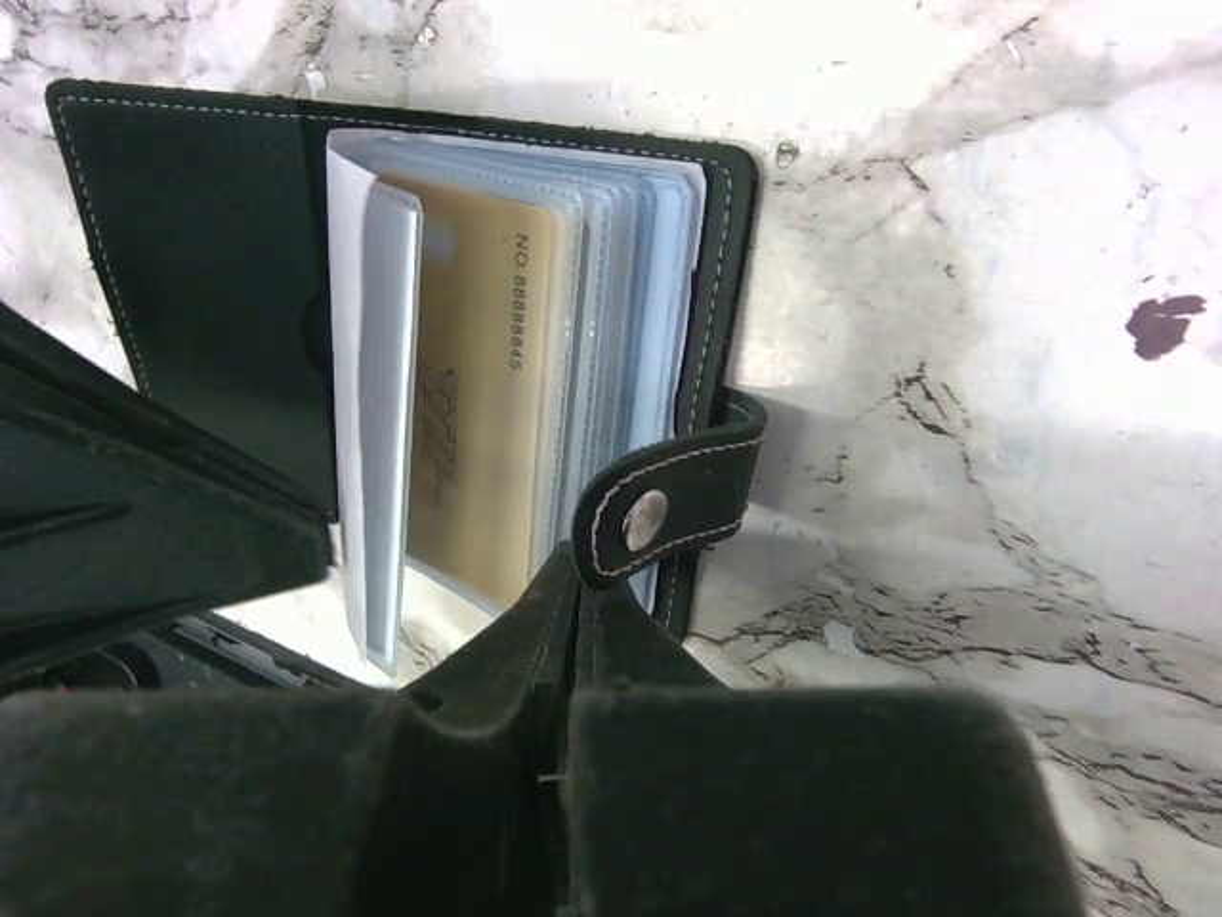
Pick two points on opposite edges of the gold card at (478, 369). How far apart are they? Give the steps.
True size ≈ 8.6 cm
Edge pixels: (467, 192), (494, 602)
Apparent size = √((494 − 467)² + (602 − 192)²) = 411 px
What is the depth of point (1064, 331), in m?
0.111
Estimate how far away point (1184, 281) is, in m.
0.102
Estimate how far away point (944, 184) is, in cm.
11.2
